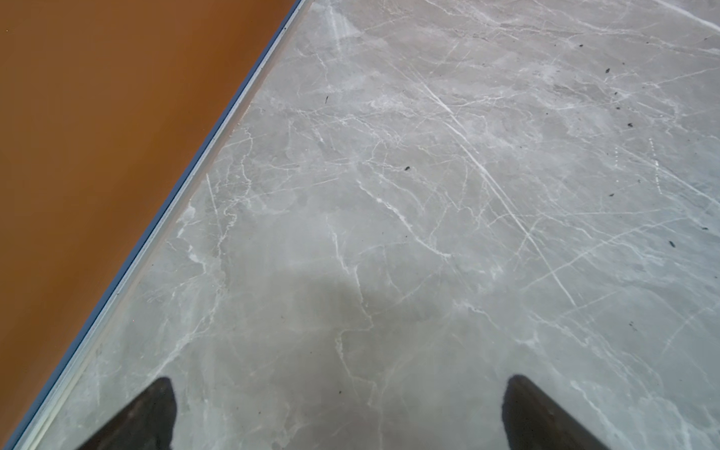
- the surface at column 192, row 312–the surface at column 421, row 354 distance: 14.7 cm
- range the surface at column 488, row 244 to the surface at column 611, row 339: 7.0 cm
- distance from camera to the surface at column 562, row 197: 21.2 cm
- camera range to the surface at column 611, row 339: 17.3 cm
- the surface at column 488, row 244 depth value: 20.6 cm
